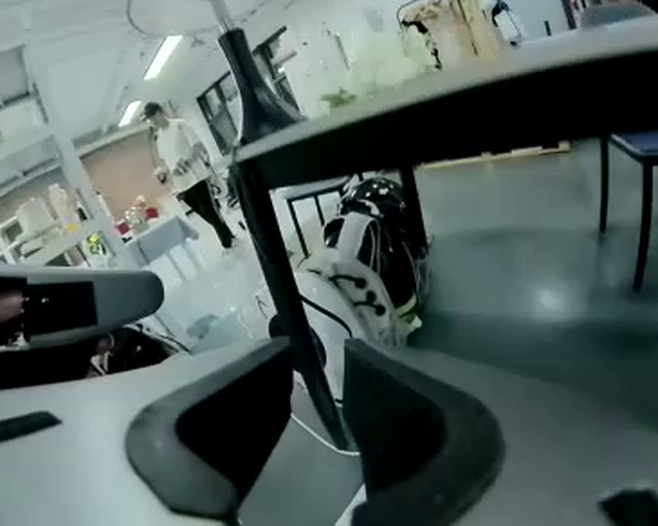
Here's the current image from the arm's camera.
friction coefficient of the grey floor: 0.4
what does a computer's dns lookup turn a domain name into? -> an ip address
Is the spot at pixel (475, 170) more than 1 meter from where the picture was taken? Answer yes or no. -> yes
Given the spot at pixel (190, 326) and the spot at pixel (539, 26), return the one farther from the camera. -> the spot at pixel (539, 26)
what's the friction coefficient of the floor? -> the floor's friction coefficient is 0.4.
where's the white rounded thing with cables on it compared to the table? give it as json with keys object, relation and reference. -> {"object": "white rounded thing with cables", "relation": "next to", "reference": "black table leg"}
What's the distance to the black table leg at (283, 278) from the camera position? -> about 0.42 meters
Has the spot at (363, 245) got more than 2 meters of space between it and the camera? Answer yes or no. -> no
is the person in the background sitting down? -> no, the person is standing up.
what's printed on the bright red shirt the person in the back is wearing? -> the shirt is white, not red
